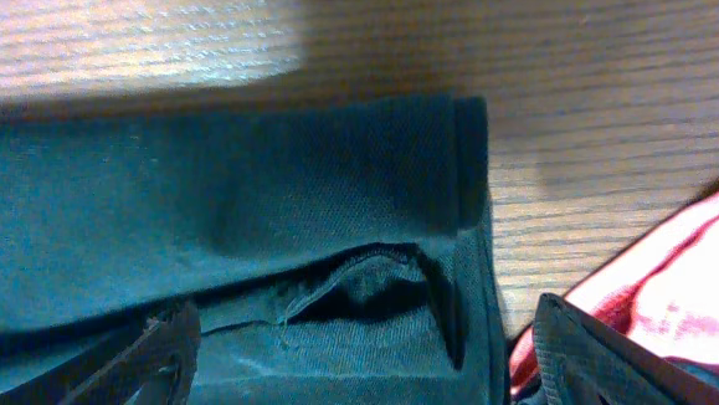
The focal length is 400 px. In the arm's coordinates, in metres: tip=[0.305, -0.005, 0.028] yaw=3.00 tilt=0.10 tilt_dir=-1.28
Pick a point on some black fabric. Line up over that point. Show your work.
Black fabric: pixel (299, 218)
Where the gripper would land: (368, 262)
Error right in the image ≈ -0.019 m
Error up in the image ≈ 0.018 m
Image right, in the arm's axes = (cos(yaw), sin(yaw)) = (cos(3.00), sin(3.00)) = (-0.990, 0.141)
Image up, in the arm's axes = (-sin(yaw), cos(yaw)) = (-0.141, -0.990)
Move = error right × image right + error up × image up = -0.019 × (-0.990, 0.141) + 0.018 × (-0.141, -0.990) = (0.016, -0.020) m
Goal = tip + move = (0.305, -0.005) + (0.016, -0.020) = (0.321, -0.025) m
Distance to move = √(0.016² + (-0.020)²) = 0.026 m
Lined up to begin with (within 0.02 m)? 0.026 ≥ 0.02, so no
